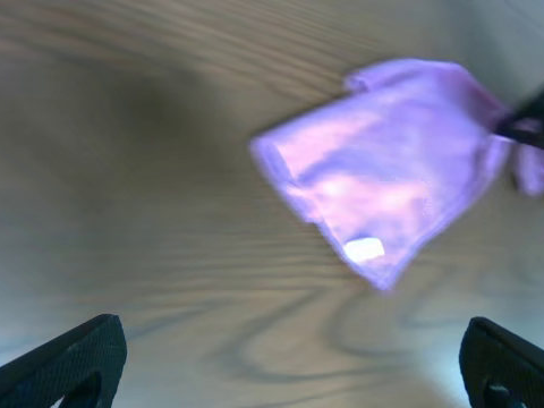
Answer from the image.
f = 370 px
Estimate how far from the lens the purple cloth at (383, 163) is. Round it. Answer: The purple cloth at (383, 163) sits about 0.38 meters away.
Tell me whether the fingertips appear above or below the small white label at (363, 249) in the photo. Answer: The fingertips appear below the small white label at (363, 249) in the photo.
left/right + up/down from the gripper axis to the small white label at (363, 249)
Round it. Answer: The alignment correction needed for the small white label at (363, 249) in the end effector's frame is 0.07 meters right and 0.12 meters down.
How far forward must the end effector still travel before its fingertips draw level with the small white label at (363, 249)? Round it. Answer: 0.23 meters in the pointing direction.
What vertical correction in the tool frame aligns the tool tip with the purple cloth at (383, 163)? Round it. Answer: The gripper's vertical error to the purple cloth at (383, 163), expressed in its own frame, is 0.06 meters down.
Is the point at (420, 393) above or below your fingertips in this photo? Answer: In the photo, the point at (420, 393) is below the fingertips.
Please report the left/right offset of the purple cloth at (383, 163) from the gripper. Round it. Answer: For the purple cloth at (383, 163): 0.10 meters right.
